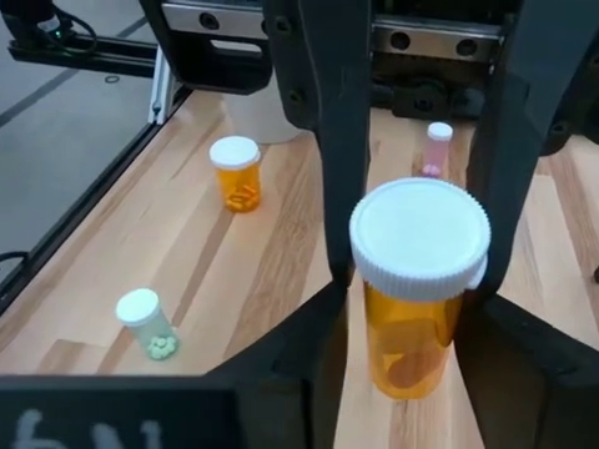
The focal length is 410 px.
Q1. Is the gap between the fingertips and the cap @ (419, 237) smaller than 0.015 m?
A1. no

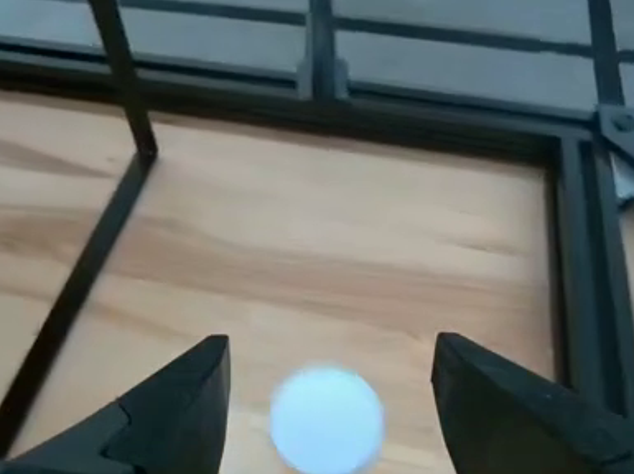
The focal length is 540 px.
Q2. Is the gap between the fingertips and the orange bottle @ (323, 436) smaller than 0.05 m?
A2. yes

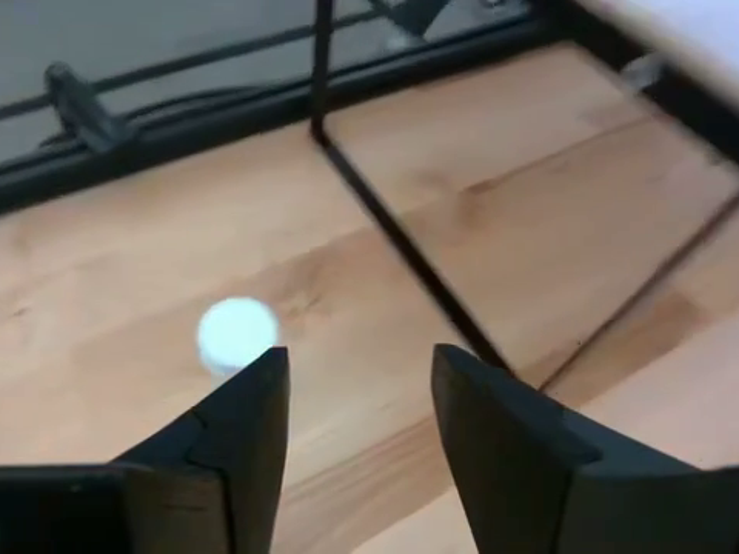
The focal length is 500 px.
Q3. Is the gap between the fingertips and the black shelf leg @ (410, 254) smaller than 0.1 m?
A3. no

